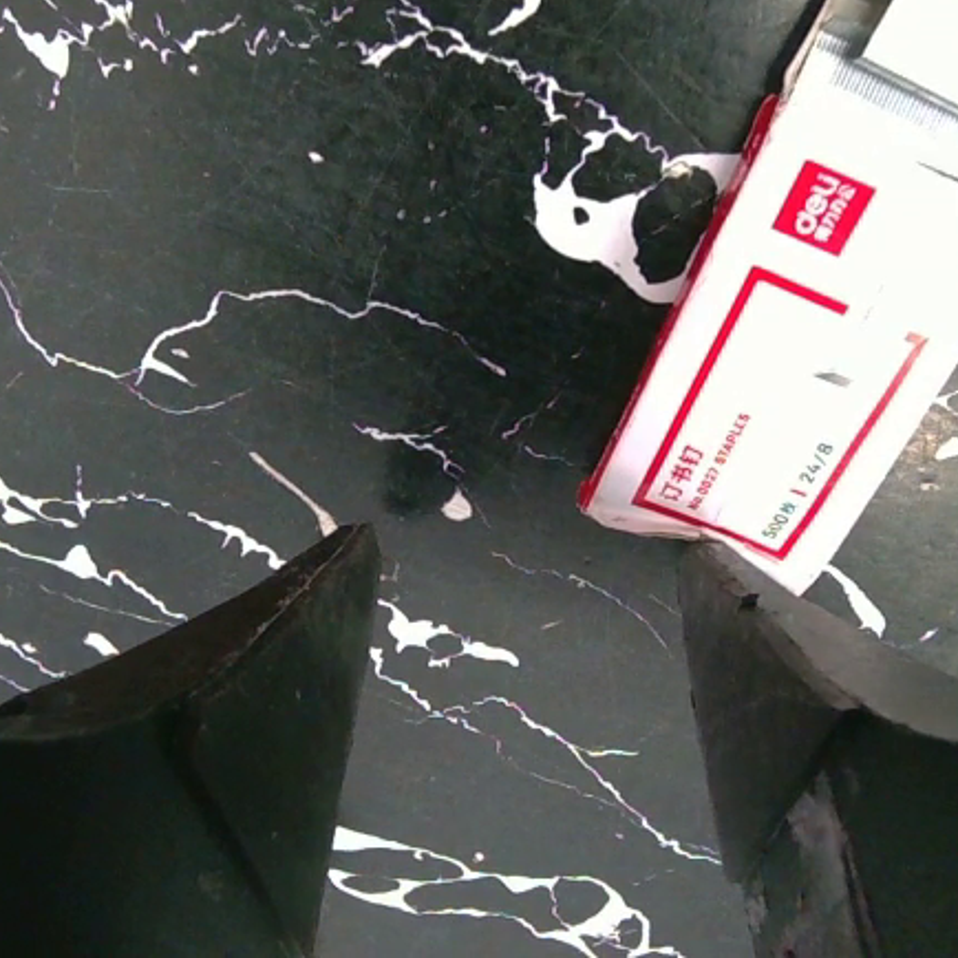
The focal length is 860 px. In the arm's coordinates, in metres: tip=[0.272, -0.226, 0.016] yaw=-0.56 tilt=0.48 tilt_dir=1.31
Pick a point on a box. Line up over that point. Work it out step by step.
Box: at (881, 208)
Spot straight below the gripper: (530, 528)
Offset right in the image ≈ 0.048 m
Offset up in the image ≈ 0.061 m
Image right, in the arm's axes = (cos(yaw), sin(yaw)) = (cos(-0.56), sin(-0.56)) = (0.847, -0.531)
Image up, in the arm's axes = (-sin(yaw), cos(yaw)) = (0.531, 0.847)
Move = offset right × image right + offset up × image up = 0.048 × (0.847, -0.531) + 0.061 × (0.531, 0.847) = (0.073, 0.026) m
New position = tip + move = (0.272, -0.226) + (0.073, 0.026) = (0.345, -0.200) m
Distance to move = √(0.073² + 0.026²) = 0.077 m
Lined up already (within 0.02 m)? 0.077 ≥ 0.02, so no
